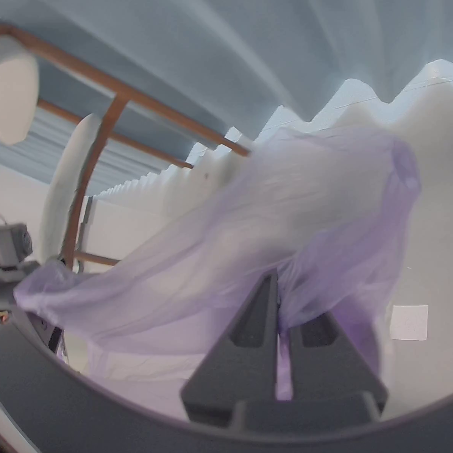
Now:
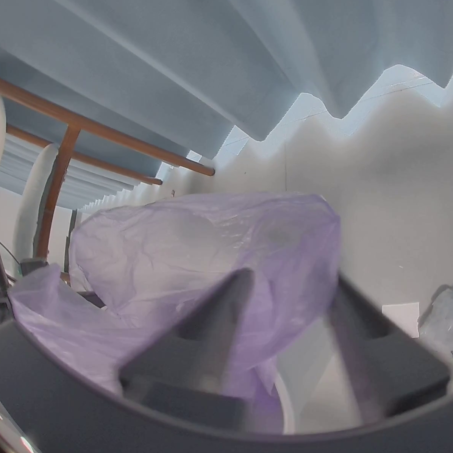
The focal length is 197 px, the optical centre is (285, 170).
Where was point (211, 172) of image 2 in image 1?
[248, 154]
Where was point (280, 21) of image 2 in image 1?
[357, 6]
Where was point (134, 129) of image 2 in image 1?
[179, 103]
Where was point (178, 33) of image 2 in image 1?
[252, 7]
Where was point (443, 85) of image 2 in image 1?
out of view
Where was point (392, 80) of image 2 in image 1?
[434, 73]
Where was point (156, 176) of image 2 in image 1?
[187, 160]
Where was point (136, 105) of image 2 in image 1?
[187, 78]
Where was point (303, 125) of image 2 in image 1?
[348, 111]
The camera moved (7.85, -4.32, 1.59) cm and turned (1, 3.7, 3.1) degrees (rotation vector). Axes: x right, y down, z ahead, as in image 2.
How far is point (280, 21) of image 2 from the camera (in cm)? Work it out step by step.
Match in image 1: (357, 6)
Lens distortion: too large to triangulate
Depth ≈ 20.3 cm
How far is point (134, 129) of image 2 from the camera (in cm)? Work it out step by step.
Match in image 1: (179, 103)
Lens distortion: too large to triangulate
Depth ≈ 42.4 cm
